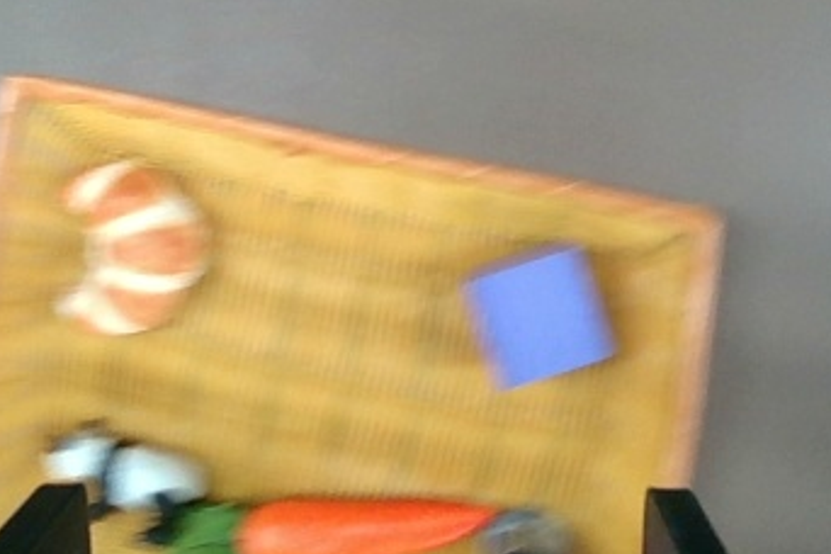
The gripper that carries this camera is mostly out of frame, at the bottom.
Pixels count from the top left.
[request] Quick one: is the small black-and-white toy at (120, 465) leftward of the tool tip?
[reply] yes
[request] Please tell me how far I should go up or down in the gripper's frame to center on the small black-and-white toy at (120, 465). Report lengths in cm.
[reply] down by 13.2 cm
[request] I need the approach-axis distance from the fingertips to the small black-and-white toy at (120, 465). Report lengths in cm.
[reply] 37.1 cm
